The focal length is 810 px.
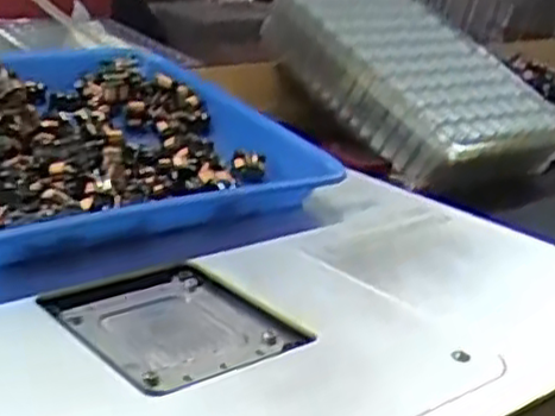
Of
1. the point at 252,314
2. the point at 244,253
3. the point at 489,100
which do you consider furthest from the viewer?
the point at 489,100

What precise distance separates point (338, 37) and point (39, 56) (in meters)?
0.496

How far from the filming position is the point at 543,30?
5.024 ft

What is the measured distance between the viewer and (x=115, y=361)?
0.338m

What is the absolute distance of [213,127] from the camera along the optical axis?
0.570m

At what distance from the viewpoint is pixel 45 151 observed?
1.540 ft

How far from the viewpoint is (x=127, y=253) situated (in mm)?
443

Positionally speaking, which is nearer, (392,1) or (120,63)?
(120,63)

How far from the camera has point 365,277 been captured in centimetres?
44.3

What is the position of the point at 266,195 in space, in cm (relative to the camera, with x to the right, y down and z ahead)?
(-0.7, -0.7, 49.2)

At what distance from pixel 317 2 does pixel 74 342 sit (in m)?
0.832

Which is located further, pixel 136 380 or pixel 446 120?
pixel 446 120

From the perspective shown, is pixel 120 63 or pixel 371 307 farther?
pixel 120 63

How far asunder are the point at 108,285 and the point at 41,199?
0.071 metres

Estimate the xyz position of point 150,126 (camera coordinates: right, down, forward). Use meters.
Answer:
(-0.090, -0.058, 0.570)

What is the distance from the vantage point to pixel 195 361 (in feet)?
1.141

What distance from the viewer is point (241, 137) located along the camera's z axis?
556 millimetres

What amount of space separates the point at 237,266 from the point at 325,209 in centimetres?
10.5

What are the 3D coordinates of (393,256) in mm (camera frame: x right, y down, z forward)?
(64, 28, 475)

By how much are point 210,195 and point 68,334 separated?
13.9 cm

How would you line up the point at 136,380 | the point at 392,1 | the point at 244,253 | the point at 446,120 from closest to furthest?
the point at 136,380, the point at 244,253, the point at 446,120, the point at 392,1

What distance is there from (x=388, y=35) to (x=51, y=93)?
0.630 m

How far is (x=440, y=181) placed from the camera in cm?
94.3
